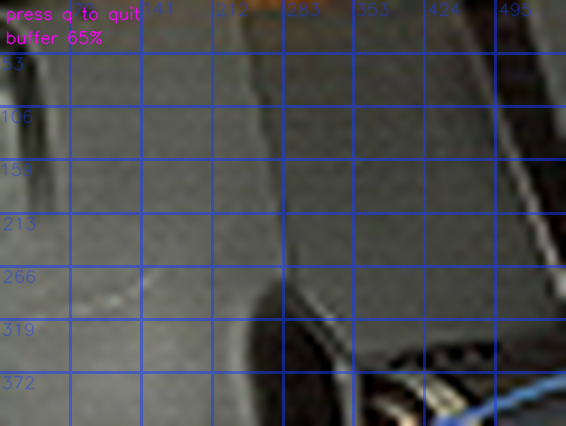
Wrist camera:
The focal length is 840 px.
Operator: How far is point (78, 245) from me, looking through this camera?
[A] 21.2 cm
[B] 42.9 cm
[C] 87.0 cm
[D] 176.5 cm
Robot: [B] 42.9 cm
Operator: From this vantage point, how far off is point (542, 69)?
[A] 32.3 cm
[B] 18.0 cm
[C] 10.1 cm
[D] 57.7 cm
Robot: [D] 57.7 cm
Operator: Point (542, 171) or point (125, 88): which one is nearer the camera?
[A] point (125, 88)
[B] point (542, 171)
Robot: [A] point (125, 88)
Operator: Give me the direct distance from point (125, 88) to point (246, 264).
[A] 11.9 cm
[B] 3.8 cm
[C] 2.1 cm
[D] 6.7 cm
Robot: [A] 11.9 cm
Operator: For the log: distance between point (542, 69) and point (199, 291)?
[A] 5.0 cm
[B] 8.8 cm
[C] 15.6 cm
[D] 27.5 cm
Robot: [D] 27.5 cm
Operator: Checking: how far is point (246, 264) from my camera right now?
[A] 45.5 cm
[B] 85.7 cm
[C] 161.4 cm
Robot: [A] 45.5 cm
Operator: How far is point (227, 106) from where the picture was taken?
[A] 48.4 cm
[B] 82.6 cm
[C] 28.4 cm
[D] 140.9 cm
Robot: [A] 48.4 cm
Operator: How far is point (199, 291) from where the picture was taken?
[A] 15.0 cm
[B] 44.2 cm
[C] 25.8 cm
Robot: [B] 44.2 cm
